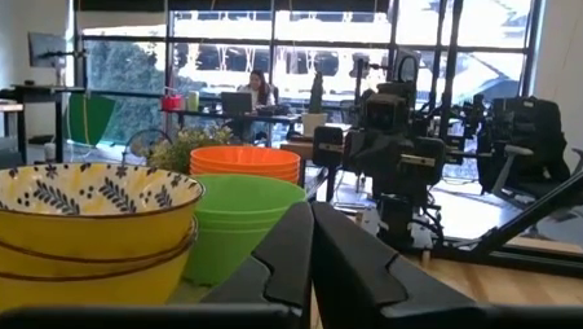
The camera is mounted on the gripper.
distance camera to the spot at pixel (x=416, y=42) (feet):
12.8
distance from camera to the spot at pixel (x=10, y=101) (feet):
11.1
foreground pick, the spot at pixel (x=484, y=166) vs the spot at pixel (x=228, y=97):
spot at pixel (x=484, y=166)
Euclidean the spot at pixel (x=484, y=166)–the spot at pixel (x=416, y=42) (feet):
5.0
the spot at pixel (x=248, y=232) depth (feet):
0.9
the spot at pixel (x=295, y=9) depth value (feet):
13.8
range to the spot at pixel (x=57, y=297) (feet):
0.6
